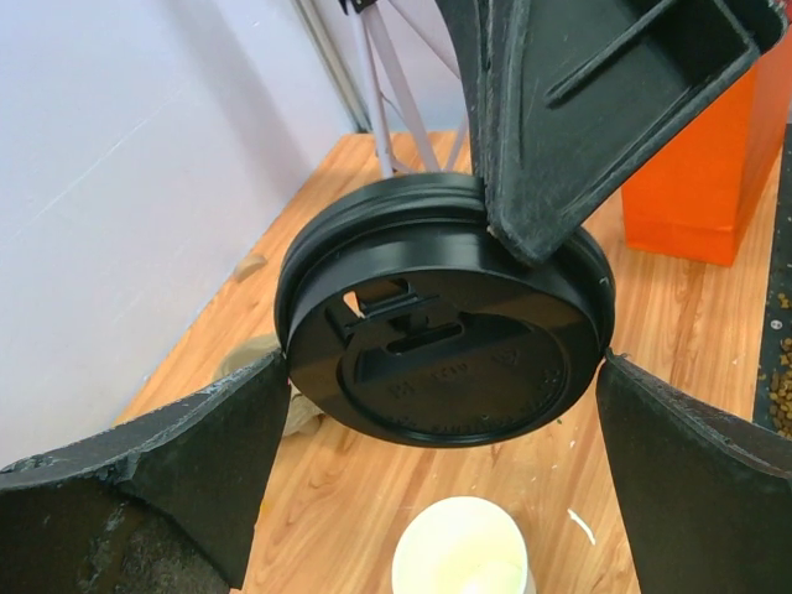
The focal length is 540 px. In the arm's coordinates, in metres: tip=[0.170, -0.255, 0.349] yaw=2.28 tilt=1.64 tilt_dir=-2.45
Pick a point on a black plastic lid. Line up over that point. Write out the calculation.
Black plastic lid: pixel (446, 334)
Spot straight below the gripper: (442, 364)
Error right in the picture ≈ 0.007 m
Error up in the picture ≈ -0.004 m
Picture right, in the arm's axes = (cos(yaw), sin(yaw)) = (cos(2.28), sin(2.28)) = (-0.651, 0.759)
Picture up, in the arm's axes = (-sin(yaw), cos(yaw)) = (-0.759, -0.651)
Move = error right · picture right + error up · picture up = 0.007 · (-0.651, 0.759) + (-0.004) · (-0.759, -0.651) = (-0.002, 0.008) m
Target = tip + move = (0.170, -0.255) + (-0.002, 0.008) = (0.168, -0.247) m
Length of the move = √((-0.002)² + 0.008²) = 0.008 m
Lined up before the move (within 0.02 m)? 0.008 < 0.02, so yes
